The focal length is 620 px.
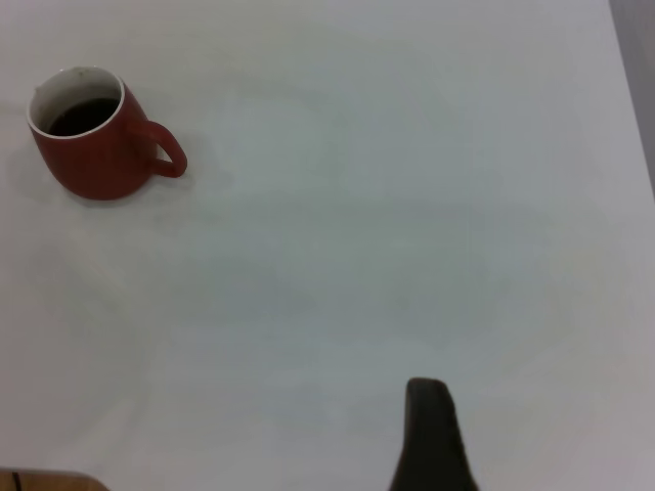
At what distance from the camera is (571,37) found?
0.667 m

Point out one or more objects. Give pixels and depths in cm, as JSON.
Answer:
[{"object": "cup", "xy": [97, 152], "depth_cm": 51.4}]

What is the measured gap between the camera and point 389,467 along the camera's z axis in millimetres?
452

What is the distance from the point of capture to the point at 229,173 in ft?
1.911

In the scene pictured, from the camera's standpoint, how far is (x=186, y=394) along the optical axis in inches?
18.92

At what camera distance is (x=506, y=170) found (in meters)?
0.582

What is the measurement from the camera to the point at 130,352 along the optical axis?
49.8 centimetres

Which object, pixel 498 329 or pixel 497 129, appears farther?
pixel 497 129

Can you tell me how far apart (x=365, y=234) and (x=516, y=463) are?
21.8 cm

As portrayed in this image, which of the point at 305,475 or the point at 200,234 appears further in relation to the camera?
the point at 200,234

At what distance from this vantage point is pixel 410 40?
0.667 m

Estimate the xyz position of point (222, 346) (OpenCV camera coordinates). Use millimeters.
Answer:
(-79, 77, 499)

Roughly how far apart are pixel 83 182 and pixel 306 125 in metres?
0.213

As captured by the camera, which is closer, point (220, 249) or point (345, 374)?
point (345, 374)

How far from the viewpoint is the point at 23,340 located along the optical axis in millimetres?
504

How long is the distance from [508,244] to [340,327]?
0.166m

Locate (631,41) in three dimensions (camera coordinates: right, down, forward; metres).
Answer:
(0.364, -0.246, 0.736)

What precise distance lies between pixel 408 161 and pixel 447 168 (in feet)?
0.120
